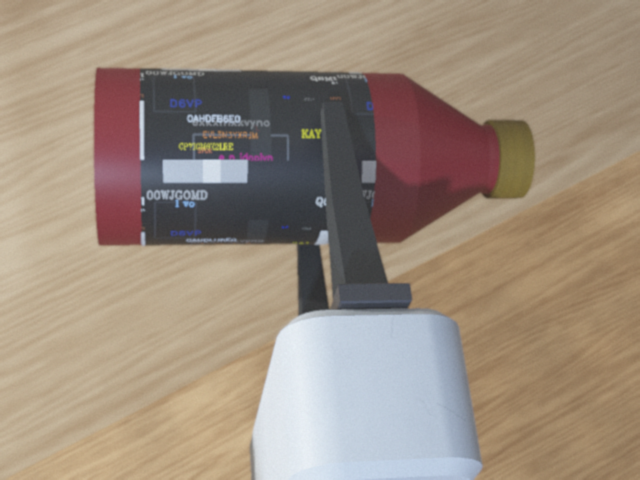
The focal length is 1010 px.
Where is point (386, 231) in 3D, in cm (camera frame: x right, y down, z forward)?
(2.4, -0.3, 36.1)

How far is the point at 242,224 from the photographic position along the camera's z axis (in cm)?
34.8

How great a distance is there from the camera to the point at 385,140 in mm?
345

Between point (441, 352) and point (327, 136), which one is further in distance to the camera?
point (327, 136)

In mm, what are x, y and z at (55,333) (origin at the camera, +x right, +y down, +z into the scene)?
(-405, 143, 1549)

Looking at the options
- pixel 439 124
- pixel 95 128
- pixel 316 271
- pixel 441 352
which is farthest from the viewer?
pixel 316 271

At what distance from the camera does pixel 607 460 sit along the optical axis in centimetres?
66.5

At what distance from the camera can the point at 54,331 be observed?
1.55 m

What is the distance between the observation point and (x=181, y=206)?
33.9 cm

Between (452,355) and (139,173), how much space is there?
12.3cm

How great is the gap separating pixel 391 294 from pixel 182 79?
0.12 meters

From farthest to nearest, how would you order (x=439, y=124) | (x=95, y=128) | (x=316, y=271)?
(x=316, y=271) > (x=439, y=124) > (x=95, y=128)

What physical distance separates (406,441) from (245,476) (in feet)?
1.37

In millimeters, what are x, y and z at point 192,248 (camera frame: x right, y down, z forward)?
(-204, 14, 1622)

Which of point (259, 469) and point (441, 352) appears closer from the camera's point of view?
point (441, 352)

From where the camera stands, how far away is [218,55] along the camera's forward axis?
181.3cm

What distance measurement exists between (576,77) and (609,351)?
1.18 metres

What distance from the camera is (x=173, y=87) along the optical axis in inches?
13.44

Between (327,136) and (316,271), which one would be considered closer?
(327,136)

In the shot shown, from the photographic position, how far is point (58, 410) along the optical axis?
1489mm

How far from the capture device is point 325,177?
0.33 metres

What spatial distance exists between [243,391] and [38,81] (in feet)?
4.07

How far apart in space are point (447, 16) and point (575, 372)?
1.27 metres
